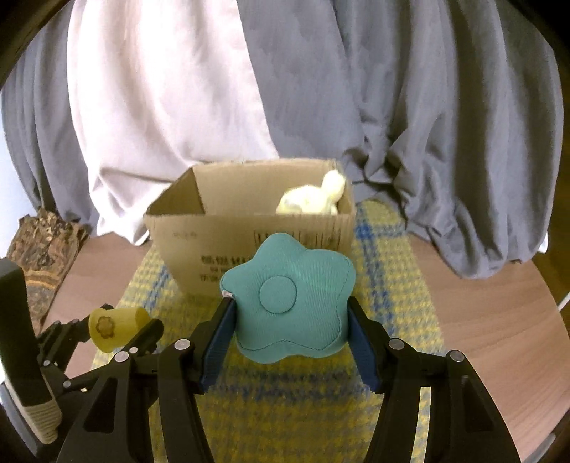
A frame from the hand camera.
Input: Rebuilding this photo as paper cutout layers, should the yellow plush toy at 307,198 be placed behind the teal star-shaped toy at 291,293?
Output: yes
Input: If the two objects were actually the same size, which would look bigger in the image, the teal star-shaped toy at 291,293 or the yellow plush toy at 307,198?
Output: the teal star-shaped toy
